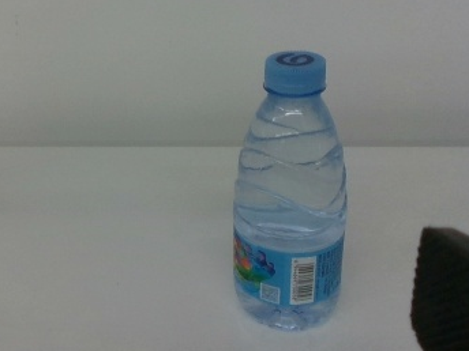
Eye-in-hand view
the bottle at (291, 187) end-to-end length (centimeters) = 16.4
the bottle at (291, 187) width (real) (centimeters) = 6.1
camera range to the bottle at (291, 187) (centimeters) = 33.4
